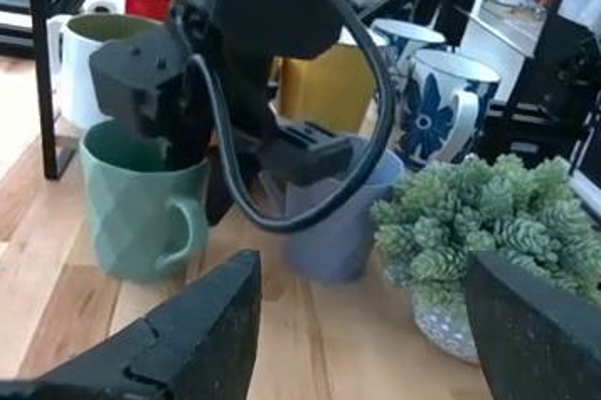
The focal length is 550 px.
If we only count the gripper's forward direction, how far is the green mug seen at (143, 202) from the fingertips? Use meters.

about 0.233 m

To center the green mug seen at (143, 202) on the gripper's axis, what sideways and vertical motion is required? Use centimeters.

left by 12.7 cm; down by 7.9 cm

